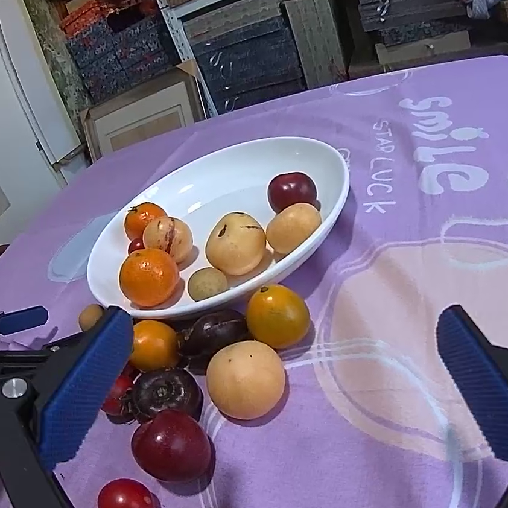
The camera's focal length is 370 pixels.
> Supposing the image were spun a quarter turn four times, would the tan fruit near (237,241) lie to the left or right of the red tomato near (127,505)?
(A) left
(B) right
B
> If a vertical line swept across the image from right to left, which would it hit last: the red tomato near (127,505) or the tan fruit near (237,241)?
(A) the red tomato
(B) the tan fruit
A
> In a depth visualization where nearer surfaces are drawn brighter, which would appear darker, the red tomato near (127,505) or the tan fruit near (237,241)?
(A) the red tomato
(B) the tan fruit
B
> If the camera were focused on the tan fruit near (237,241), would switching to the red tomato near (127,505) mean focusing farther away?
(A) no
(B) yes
A
